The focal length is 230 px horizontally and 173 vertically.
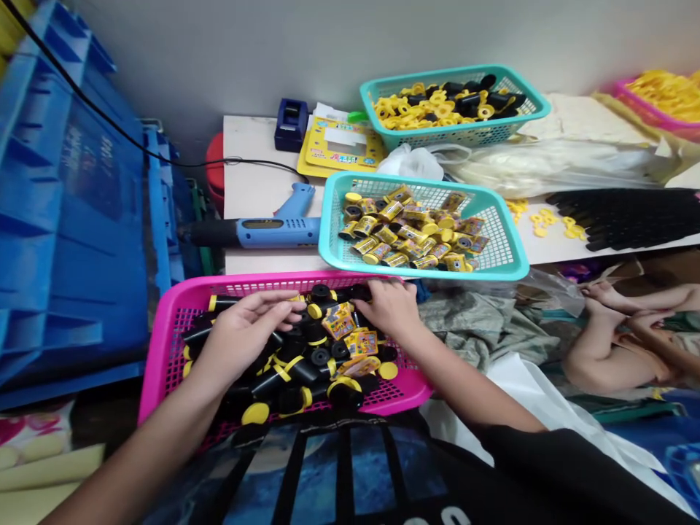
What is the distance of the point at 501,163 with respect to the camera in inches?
20.06

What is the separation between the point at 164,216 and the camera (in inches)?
16.80

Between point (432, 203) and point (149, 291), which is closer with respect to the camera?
point (149, 291)

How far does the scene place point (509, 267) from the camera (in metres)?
0.390

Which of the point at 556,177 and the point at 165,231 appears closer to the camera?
the point at 165,231

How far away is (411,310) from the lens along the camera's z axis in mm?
340

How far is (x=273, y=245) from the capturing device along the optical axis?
392mm

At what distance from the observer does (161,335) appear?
0.277 m

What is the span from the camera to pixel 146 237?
402 millimetres

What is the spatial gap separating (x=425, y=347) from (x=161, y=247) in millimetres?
471

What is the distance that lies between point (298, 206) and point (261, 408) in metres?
0.412

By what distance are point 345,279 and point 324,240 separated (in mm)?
99

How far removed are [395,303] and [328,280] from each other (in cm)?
12.0

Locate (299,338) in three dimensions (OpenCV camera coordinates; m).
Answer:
(-0.080, 0.160, 0.358)

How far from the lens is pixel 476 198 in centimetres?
48.3

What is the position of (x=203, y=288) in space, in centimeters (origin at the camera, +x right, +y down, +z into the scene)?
(-21.2, 5.1, 33.1)

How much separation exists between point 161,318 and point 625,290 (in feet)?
5.272

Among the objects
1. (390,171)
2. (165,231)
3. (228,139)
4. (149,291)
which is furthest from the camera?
(228,139)

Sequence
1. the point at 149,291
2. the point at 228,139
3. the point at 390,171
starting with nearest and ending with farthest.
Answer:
the point at 149,291
the point at 390,171
the point at 228,139

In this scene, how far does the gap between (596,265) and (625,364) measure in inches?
15.36

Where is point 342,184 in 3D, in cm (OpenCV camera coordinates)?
(-1.4, -19.4, 43.3)

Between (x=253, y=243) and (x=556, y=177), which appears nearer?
(x=253, y=243)

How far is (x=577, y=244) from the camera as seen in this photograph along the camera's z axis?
0.564 m
